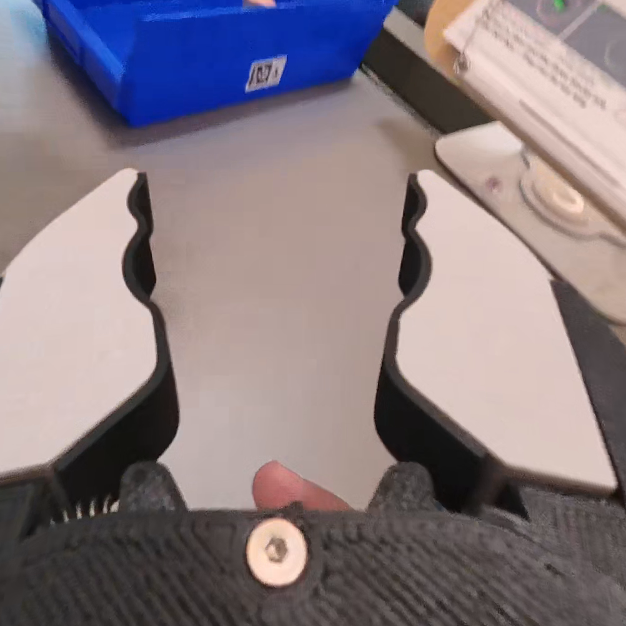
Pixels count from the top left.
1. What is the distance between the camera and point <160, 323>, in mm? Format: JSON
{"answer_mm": 82}
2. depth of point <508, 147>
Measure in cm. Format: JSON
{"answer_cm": 52.0}
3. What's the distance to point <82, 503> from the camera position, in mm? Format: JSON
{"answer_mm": 71}
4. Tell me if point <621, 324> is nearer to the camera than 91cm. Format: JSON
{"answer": true}
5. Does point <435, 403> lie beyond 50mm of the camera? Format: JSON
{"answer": true}
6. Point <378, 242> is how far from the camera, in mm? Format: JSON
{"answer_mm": 394}
